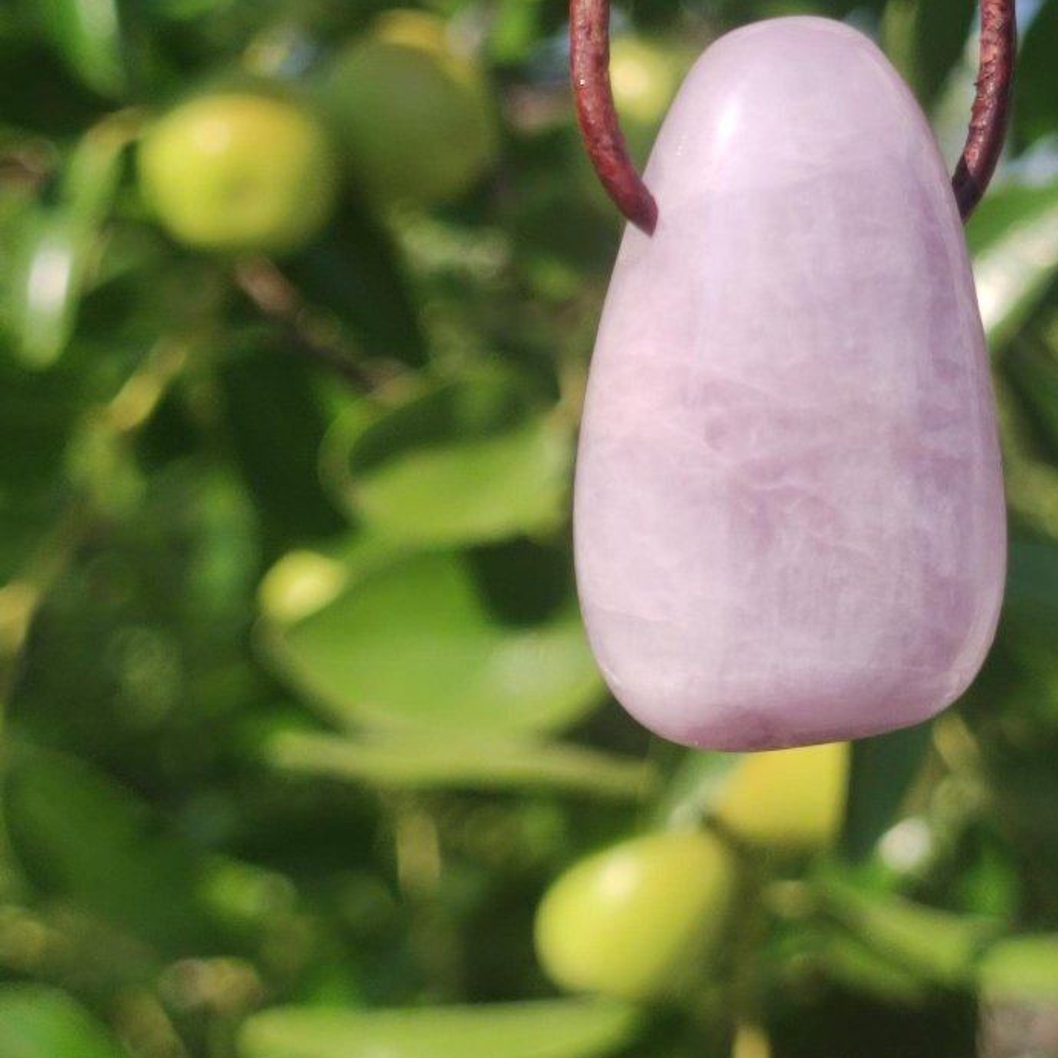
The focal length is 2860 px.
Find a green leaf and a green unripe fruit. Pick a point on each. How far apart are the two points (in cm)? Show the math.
Green leaf: at (439, 1044), depth ≈ 24.4 cm
Green unripe fruit: at (240, 171), depth ≈ 26.3 cm
Offset in the image plane ≈ 7.8 cm
Depth offset = 26.3 − 24.4 = 1.9 cm
Distance = √(offset in the image plane² + depth offset²) = √(7.8² + 1.9²) = 8.0 cm
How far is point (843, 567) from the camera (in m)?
0.169
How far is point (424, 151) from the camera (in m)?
0.278
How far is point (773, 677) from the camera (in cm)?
17.0
